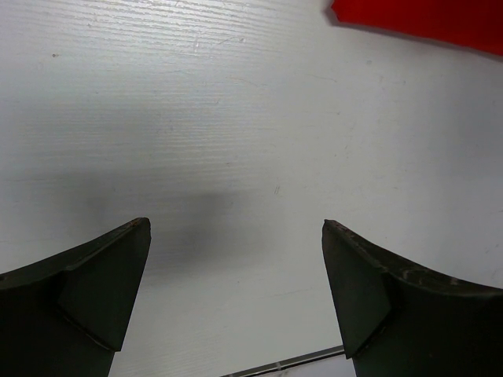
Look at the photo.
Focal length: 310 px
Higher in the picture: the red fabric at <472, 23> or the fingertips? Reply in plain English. The red fabric at <472, 23> is higher in the picture.
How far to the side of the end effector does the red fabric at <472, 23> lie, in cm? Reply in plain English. The sideways correction needed to align the end effector with the red fabric at <472, 23> is 18.4 cm right.
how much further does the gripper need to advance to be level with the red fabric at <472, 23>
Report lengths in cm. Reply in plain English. Along where the gripper points, the separation between its tips and the red fabric at <472, 23> is 17.6 cm.
